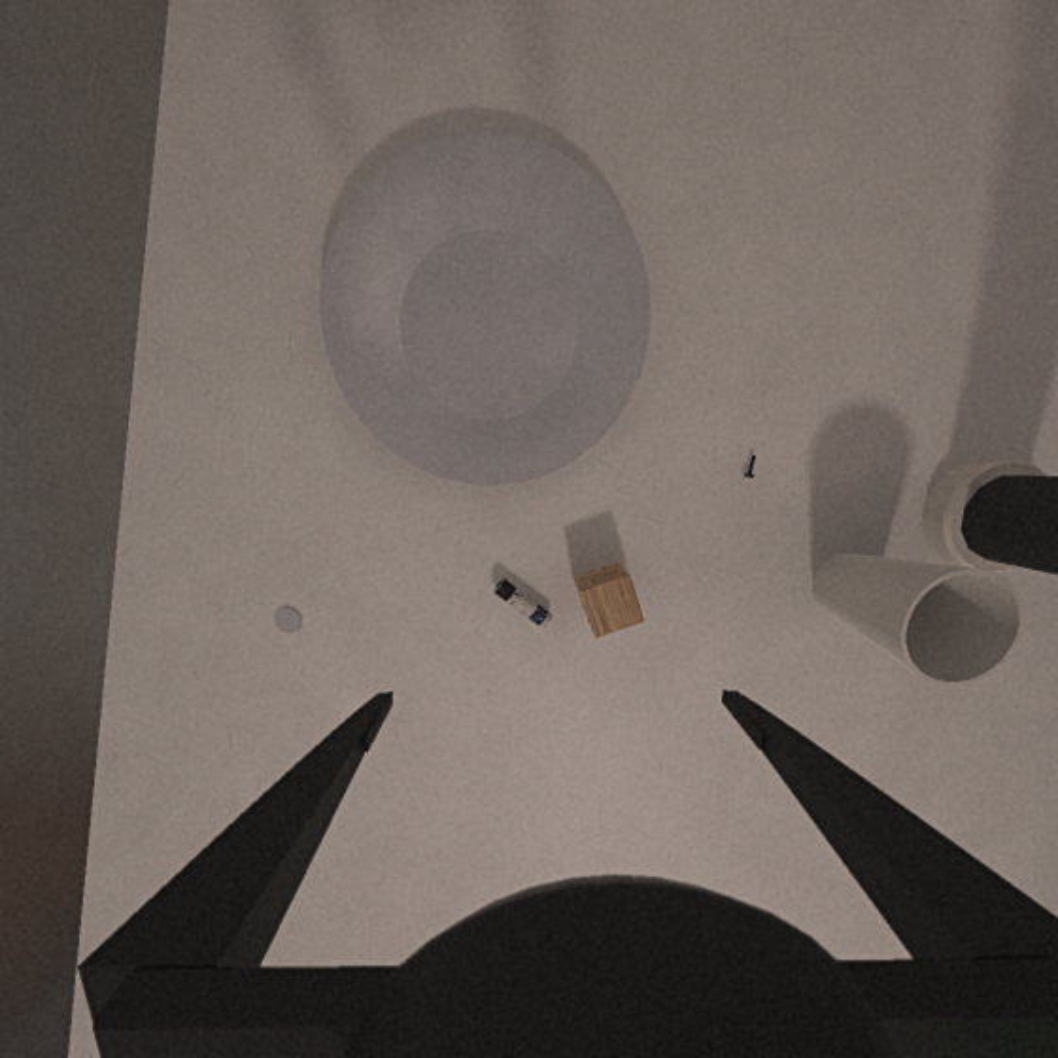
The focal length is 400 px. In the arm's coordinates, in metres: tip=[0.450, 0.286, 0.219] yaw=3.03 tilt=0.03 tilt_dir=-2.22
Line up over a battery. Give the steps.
Battery: pixel (522, 603)
Spot straight below the gripper: (533, 552)
Offset right in the image ≈ -0.010 m
Offset up in the image ≈ -0.038 m
Image right, in the arm's axes = (cos(yaw), sin(yaw)) = (cos(3.03), sin(3.03)) = (-0.994, 0.111)
Image up, in the arm's axes = (-sin(yaw), cos(yaw)) = (-0.111, -0.994)
Move = offset right · image right + offset up · image up = -0.010 · (-0.994, 0.111) + (-0.038) · (-0.111, -0.994) = (0.014, 0.037) m
Goal = tip + move = (0.450, 0.286) + (0.014, 0.037) = (0.464, 0.323) m
Length of the move = √(0.014² + 0.037²) = 0.040 m
Already lined up (within 0.02 m)? 0.040 ≥ 0.02, so no
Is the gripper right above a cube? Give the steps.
Cube: pixel (609, 599)
Spot straight below the gripper: (533, 552)
Offset right in the image ≈ 0.053 m
Offset up in the image ≈ -0.027 m
Image right, in the arm's axes = (cos(yaw), sin(yaw)) = (cos(3.03), sin(3.03)) = (-0.994, 0.111)
Image up, in the arm's axes = (-sin(yaw), cos(yaw)) = (-0.111, -0.994)
Move = offset right · image right + offset up · image up = 0.053 · (-0.994, 0.111) + (-0.027) · (-0.111, -0.994) = (-0.050, 0.033) m
Goal = tip + move = (0.450, 0.286) + (-0.050, 0.033) = (0.400, 0.319) m
Length of the move = √((-0.050)² + 0.033²) = 0.060 m
Lined up (within 0.02 m)? 0.060 ≥ 0.02, so no
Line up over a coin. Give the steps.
Coin: pixel (288, 620)
Spot straight below the gripper: (533, 552)
Offset right in the image ≈ -0.200 m
Offset up in the image ≈ -0.055 m
Image right, in the arm's axes = (cos(yaw), sin(yaw)) = (cos(3.03), sin(3.03)) = (-0.994, 0.111)
Image up, in the arm's axes = (-sin(yaw), cos(yaw)) = (-0.111, -0.994)
Move = offset right · image right + offset up · image up = -0.200 · (-0.994, 0.111) + (-0.055) · (-0.111, -0.994) = (0.205, 0.032) m
Goal = tip + move = (0.450, 0.286) + (0.205, 0.032) = (0.655, 0.318) m
Length of the move = √(0.205² + 0.032²) = 0.207 m
Already lined up (within 0.02 m)? 0.207 ≥ 0.02, so no
